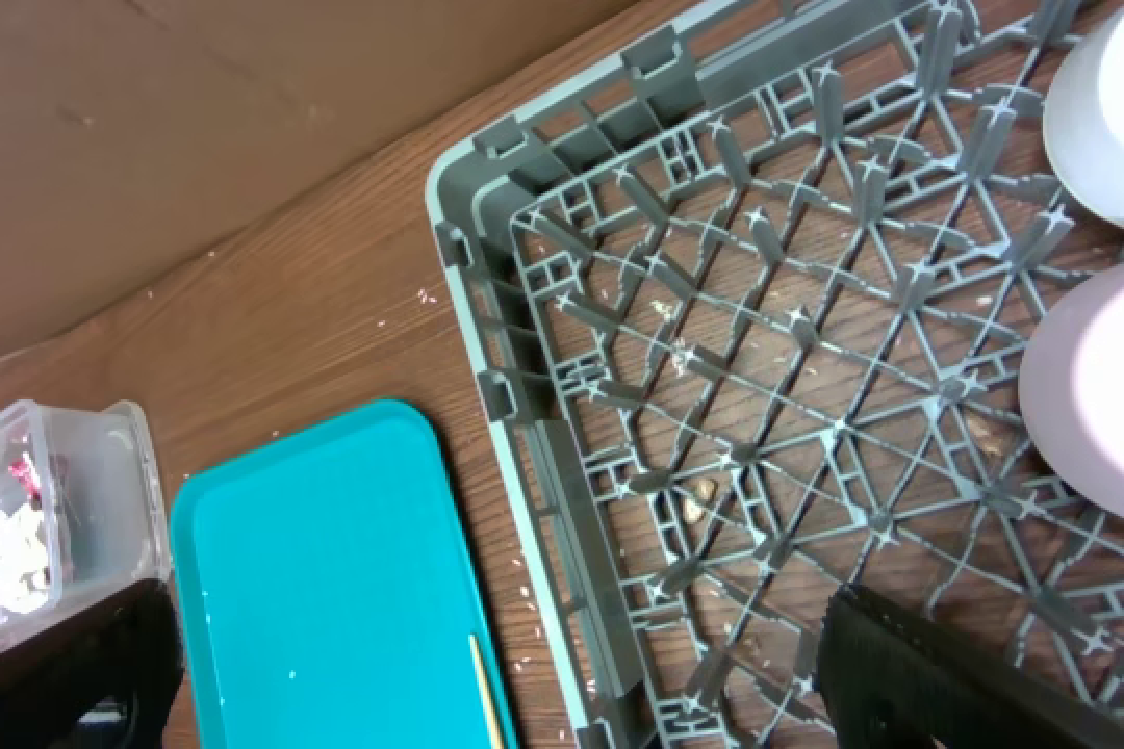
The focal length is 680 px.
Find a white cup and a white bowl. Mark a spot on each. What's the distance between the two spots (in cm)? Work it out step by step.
White cup: pixel (1118, 105), depth ≈ 26.7 cm
White bowl: pixel (1108, 396), depth ≈ 25.7 cm
Difference in the image plane ≈ 11.7 cm
Depth difference = 26.7 - 25.7 = 1.0 cm
Total distance = √(difference in the image plane² + depth difference²) = √(11.7² + 1.0²) = 11.7 cm
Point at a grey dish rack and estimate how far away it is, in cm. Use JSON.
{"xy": [712, 375], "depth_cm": 40.7}
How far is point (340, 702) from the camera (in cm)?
52.3
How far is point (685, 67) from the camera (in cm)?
37.5
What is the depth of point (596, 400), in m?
0.415
